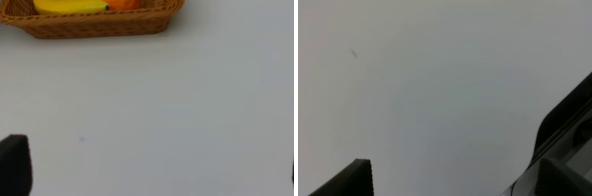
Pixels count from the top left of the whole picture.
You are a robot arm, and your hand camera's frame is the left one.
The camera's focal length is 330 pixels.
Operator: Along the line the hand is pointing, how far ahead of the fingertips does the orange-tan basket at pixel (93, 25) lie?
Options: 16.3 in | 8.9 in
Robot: 16.3 in
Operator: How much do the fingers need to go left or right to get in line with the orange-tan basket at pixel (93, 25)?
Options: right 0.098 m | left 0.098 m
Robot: left 0.098 m
